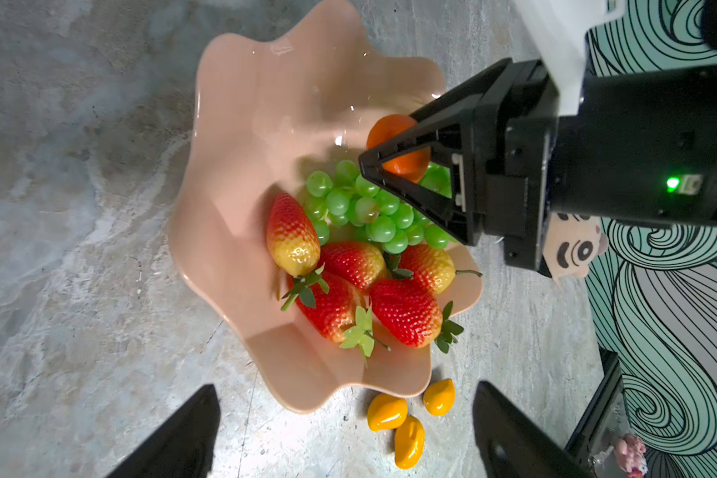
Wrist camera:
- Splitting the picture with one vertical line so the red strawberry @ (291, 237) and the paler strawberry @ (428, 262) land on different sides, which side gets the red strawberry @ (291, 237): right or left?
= left
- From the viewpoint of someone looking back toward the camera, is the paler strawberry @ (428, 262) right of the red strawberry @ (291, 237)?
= no
